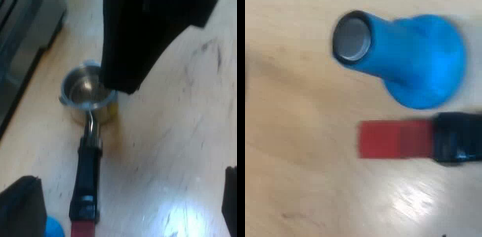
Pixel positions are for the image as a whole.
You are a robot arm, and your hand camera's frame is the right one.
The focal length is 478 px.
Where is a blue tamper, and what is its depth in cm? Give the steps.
Pixel: (407, 59)
Edges: (396, 100), (401, 18)
Size in pixels = √((401 − 396)² + (100 − 18)²) = 82 px
Real size ≈ 4.3 cm
Depth = focal length × real size / size in pixels = 478 × 4.3 / 82 = 25.1 cm
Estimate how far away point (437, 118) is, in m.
0.259
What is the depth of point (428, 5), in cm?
27.3
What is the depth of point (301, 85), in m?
0.321
